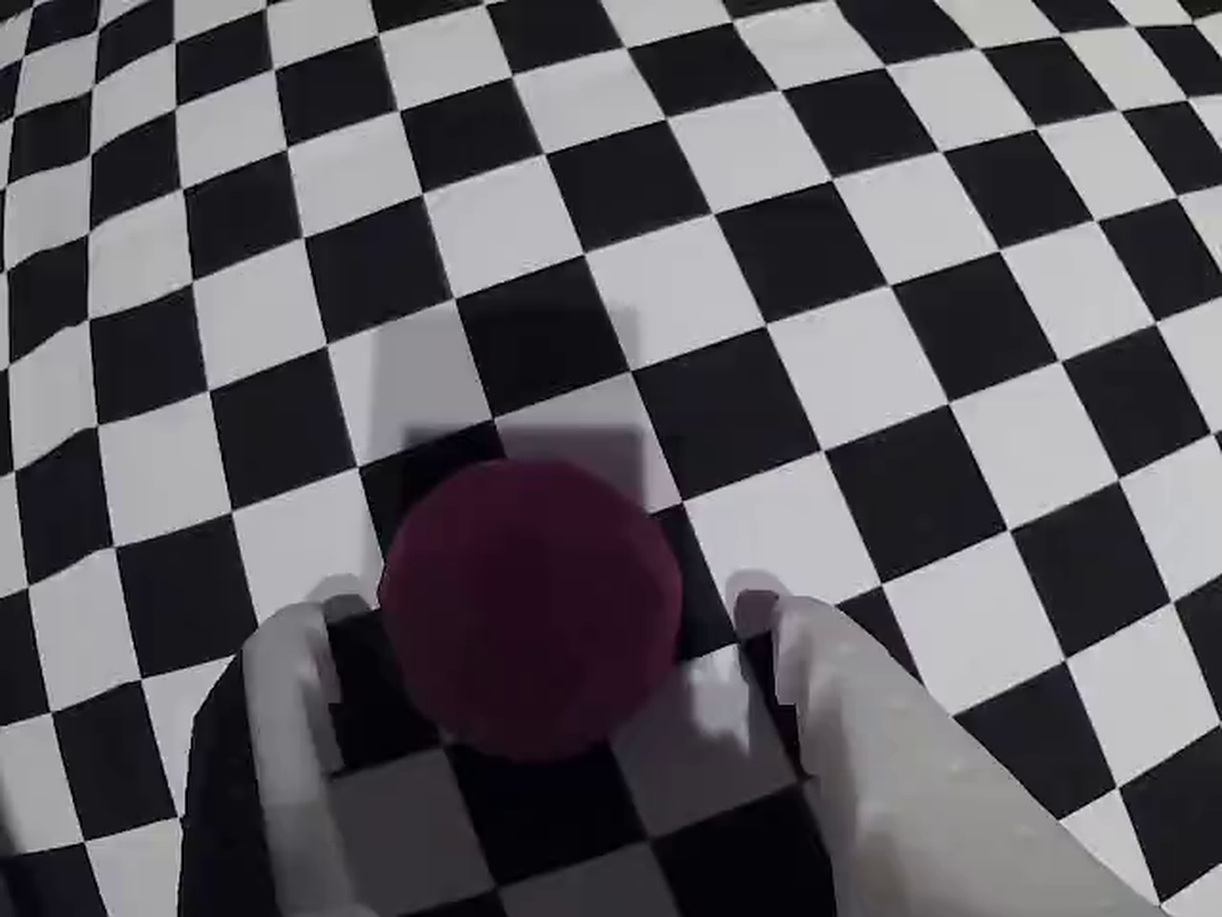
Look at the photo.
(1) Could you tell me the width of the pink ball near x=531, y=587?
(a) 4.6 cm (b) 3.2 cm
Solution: (b)
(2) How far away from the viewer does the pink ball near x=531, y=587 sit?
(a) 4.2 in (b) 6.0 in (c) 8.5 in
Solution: (a)
